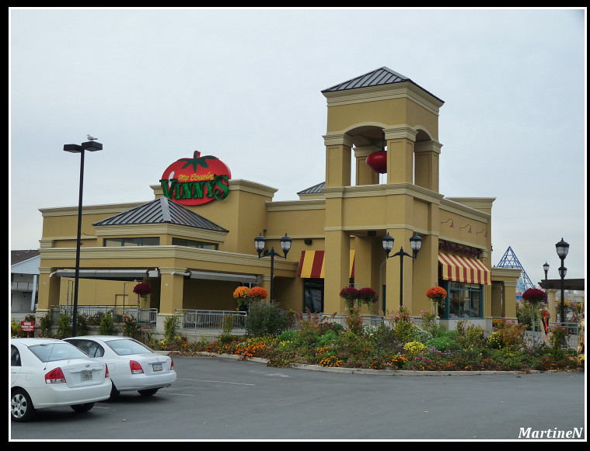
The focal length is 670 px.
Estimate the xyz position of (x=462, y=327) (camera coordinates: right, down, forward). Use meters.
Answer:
(6.58, 4.04, 26.45)

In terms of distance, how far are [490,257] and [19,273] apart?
55371 millimetres

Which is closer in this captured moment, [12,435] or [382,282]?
[12,435]

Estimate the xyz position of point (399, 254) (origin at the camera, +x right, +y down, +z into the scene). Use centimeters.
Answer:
(475, 134, 3039)

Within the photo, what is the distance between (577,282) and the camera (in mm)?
35102

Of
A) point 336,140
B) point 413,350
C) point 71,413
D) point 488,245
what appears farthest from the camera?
point 488,245

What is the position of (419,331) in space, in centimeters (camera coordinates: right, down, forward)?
(480, 411, 2593)

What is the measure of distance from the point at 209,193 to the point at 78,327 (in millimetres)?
12621

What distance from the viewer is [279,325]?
2773 centimetres

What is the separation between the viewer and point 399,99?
34717 millimetres

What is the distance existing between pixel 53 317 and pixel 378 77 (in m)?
21.1

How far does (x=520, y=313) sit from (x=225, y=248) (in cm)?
2876

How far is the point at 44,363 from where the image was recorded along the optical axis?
1289 centimetres

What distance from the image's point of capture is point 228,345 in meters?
27.7

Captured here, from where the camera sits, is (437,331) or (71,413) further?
(437,331)

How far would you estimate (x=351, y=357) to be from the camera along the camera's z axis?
23016 mm

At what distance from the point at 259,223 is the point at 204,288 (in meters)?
5.48

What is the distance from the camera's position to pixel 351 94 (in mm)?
36069

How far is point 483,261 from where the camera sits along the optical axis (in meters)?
42.9

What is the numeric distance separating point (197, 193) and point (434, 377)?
24682 millimetres

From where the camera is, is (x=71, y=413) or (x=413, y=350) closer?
(x=71, y=413)

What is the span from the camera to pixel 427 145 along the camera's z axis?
1476 inches

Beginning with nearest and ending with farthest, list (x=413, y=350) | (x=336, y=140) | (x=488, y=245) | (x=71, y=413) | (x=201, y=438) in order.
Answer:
(x=201, y=438) < (x=71, y=413) < (x=413, y=350) < (x=336, y=140) < (x=488, y=245)
